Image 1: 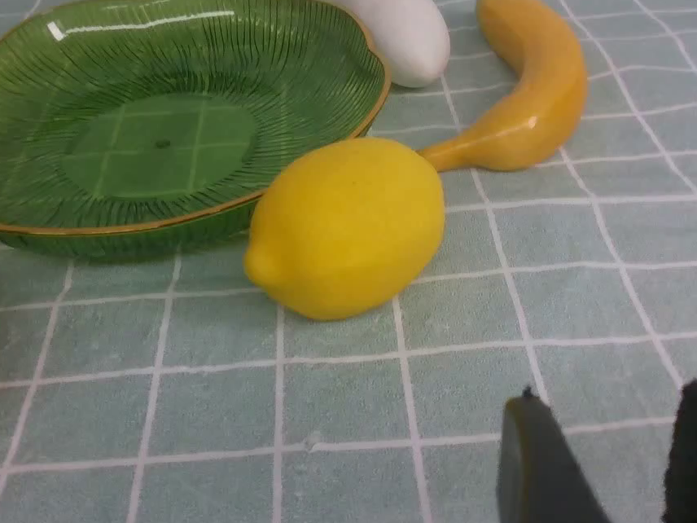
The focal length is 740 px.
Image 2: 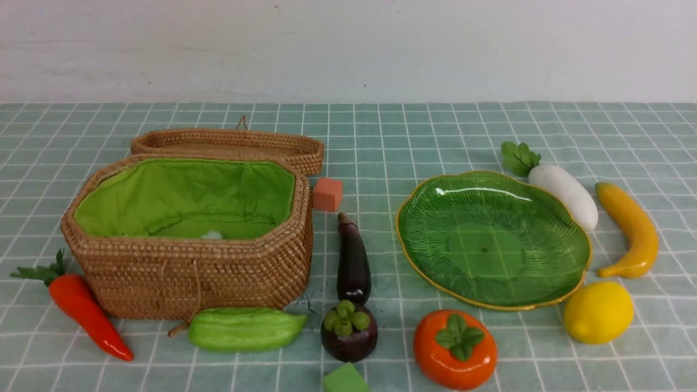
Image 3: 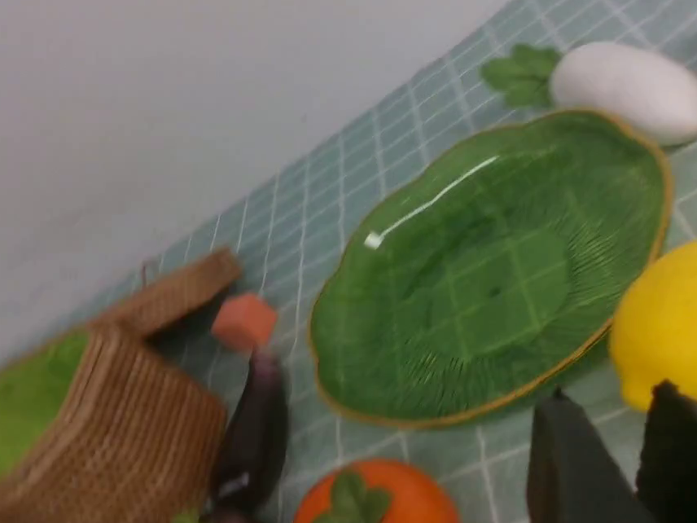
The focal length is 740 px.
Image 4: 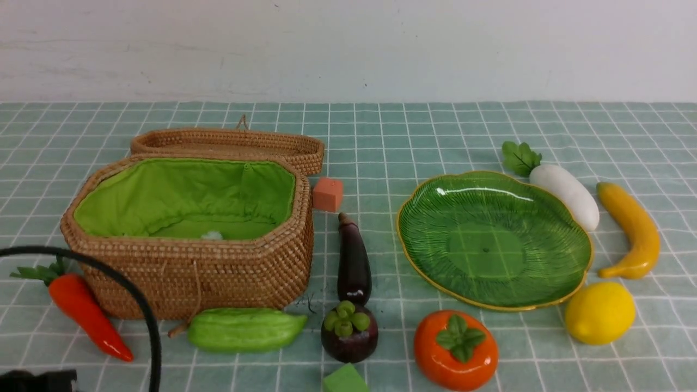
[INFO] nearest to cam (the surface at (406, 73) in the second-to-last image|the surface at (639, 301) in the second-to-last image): The surface at (639, 301) in the second-to-last image
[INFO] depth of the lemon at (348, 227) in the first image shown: 25.8 cm
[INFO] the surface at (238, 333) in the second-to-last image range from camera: 60.8 cm
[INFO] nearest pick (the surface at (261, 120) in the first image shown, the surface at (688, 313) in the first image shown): The surface at (688, 313) in the first image shown
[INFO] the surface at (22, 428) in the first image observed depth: 26.9 cm
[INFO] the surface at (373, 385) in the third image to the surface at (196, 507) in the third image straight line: 15.2 cm
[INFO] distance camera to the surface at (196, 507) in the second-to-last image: 50.4 cm
